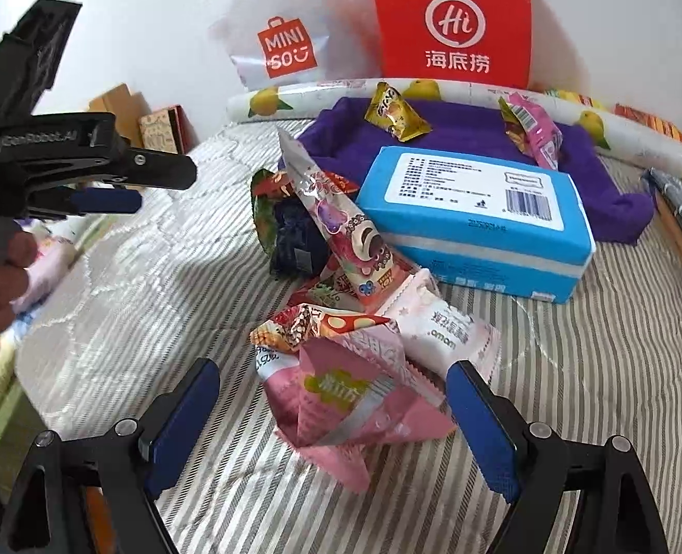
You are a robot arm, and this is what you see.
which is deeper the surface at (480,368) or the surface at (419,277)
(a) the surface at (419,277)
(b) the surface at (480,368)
a
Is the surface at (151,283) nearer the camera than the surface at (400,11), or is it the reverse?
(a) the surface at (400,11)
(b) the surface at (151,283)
b
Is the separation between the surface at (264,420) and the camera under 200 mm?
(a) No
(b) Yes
b
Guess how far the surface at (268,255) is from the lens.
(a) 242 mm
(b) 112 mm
a
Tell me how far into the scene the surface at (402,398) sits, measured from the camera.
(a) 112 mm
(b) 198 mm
a
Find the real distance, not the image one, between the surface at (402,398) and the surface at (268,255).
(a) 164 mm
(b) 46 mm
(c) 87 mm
a
